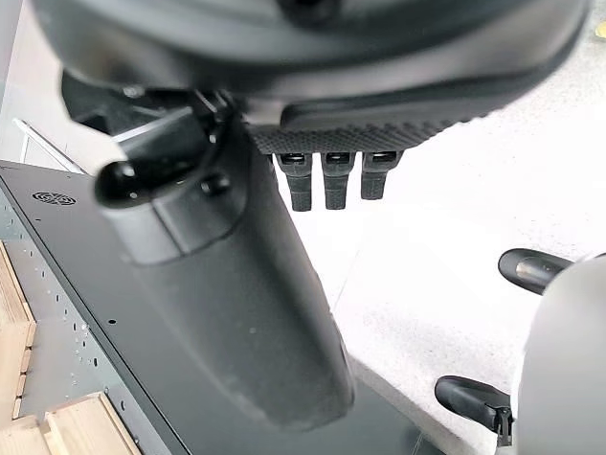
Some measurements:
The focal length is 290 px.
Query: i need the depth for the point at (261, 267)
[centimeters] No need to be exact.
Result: 6 centimeters.
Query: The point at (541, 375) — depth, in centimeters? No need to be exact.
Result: The camera is 15 centimeters from the point at (541, 375).
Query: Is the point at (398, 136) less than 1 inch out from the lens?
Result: no
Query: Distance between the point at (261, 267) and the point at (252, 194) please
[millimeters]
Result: That's roughly 16 millimeters.
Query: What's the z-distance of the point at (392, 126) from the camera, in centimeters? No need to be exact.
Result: The camera is 7 centimeters from the point at (392, 126).
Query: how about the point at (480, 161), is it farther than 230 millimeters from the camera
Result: yes
